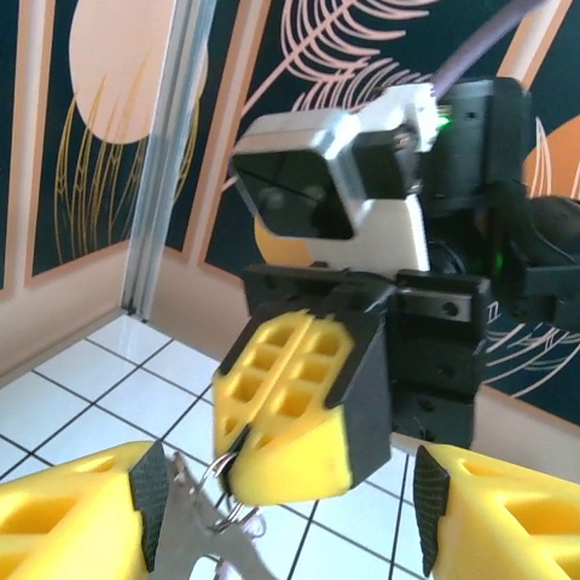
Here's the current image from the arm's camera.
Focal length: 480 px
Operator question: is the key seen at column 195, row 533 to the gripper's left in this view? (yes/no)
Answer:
Yes
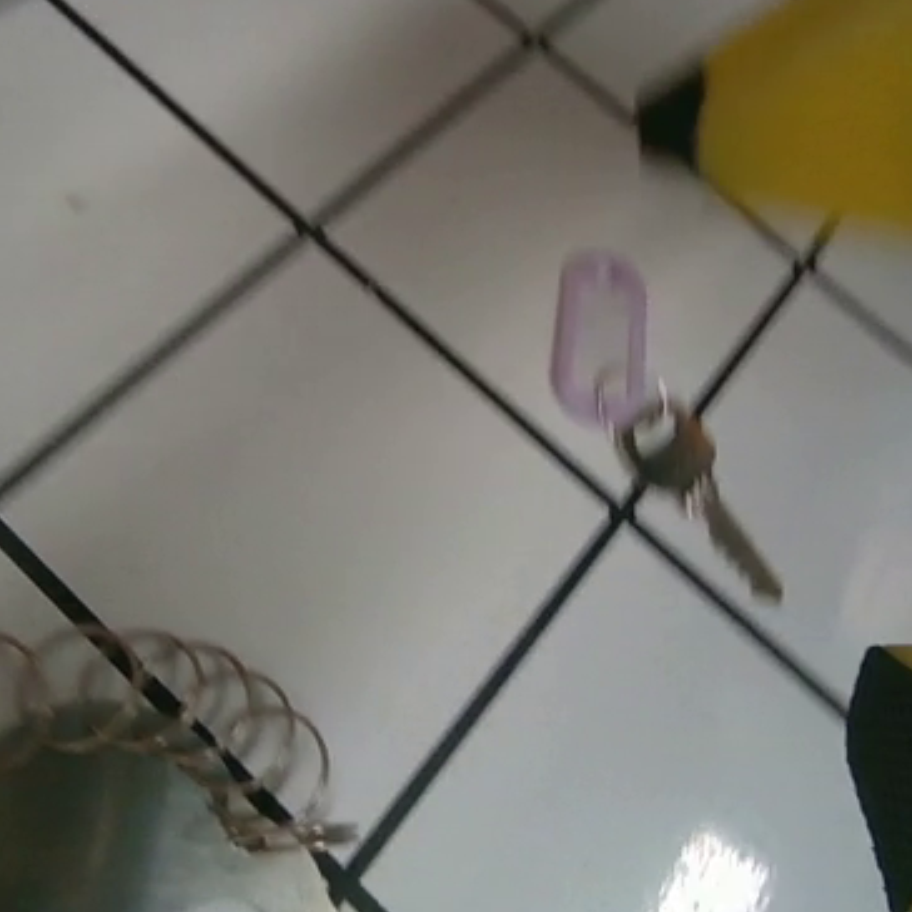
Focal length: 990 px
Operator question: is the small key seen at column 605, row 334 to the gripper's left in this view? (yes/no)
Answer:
No
